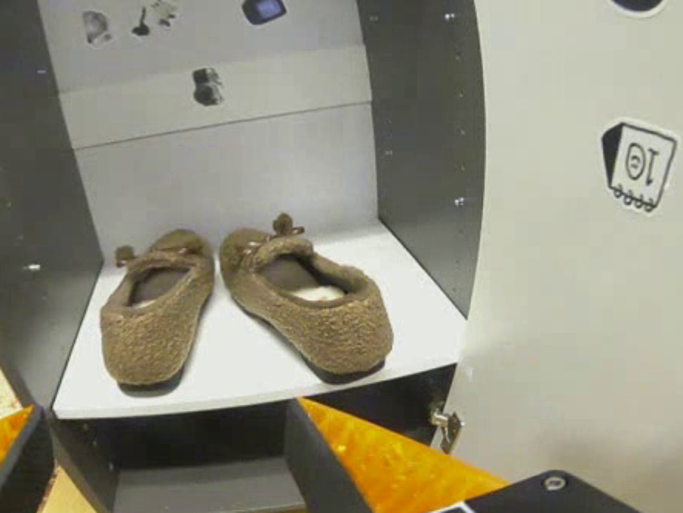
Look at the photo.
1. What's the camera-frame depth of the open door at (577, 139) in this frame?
22cm from the camera.
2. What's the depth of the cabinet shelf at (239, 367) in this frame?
38cm from the camera.
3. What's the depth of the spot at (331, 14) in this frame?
49cm from the camera.
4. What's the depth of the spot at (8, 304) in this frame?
28cm from the camera.
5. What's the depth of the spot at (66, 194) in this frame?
43cm from the camera.
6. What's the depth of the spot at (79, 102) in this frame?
45cm from the camera.
